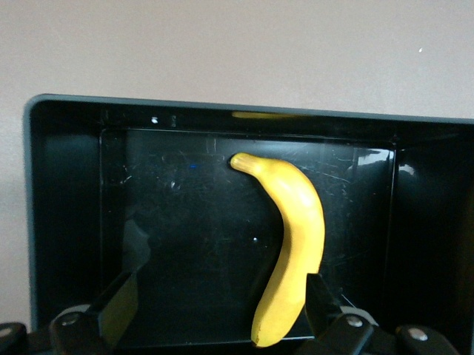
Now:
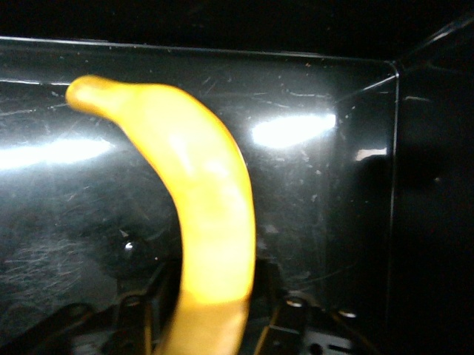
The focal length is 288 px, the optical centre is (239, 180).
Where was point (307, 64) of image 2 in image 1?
[347, 143]
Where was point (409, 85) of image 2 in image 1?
[402, 158]
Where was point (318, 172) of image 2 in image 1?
[351, 201]
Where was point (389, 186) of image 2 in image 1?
[388, 208]
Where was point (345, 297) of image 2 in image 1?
[362, 268]
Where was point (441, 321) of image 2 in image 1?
[412, 278]
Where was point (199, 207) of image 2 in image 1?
[303, 222]
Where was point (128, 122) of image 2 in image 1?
[266, 180]
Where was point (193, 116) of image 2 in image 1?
[300, 179]
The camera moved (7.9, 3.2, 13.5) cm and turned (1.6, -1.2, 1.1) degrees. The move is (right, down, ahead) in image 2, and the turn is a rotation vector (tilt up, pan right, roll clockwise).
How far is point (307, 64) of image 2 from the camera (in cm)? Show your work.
Match in image 1: (347, 143)
Lens distortion: small
With the camera's turn undone = (347, 143) rotated by (-1.6, 1.2, -1.1) degrees = (353, 149)
Disparity in y = 149 − 64 = 85 px
Pixels from centre = 149 − 180 = -31 px
Depth = (focal length × move down − pixels from centre × move ahead) / disparity = (288 × 3.2 − (-31) × 13.5) / 85 = (921.6 − (-418.5)) / 85 = 1340.1 / 85 = 15.8 cm
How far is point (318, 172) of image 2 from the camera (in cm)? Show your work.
Match in image 1: (351, 201)
Lens distortion: small
With the camera's turn undone = (351, 201) rotated by (-1.6, 1.2, -1.1) degrees = (359, 207)
Disparity in x = 359 − 318 = 41 px
Pixels from centre = 359 − 239 = 120 px
Depth = (focal length × move right − pixels from centre × move ahead) / disparity = (288 × 7.9 − 120 × 13.5) / 41 = (2275.2 − 1620) / 41 = 655.2 / 41 = 16.0 cm
